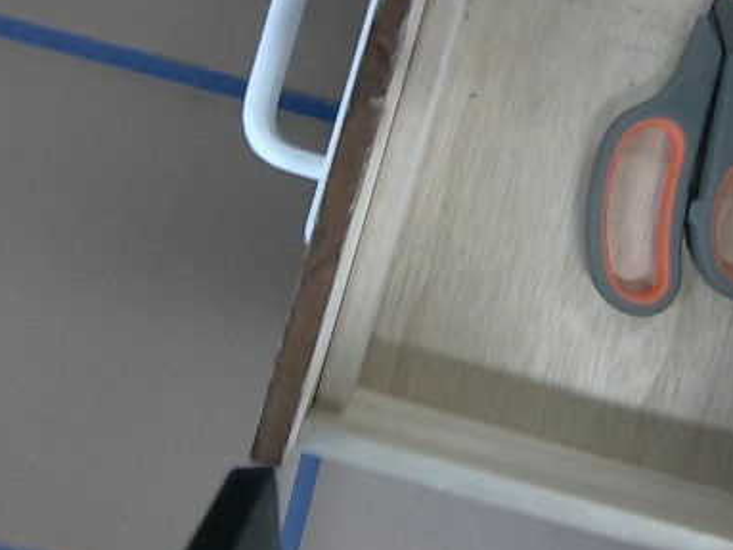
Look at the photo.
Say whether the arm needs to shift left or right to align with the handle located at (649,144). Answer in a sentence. In the photo, the handle located at (649,144) is found to the right of the gripper.
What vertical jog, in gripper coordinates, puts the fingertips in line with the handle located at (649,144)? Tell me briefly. It's 4.9 cm up in the gripper's frame.
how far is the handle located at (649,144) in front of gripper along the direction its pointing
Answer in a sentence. Only counting the approach direction, the handle located at (649,144) is forward of the fingertip plane by 15.2 cm.
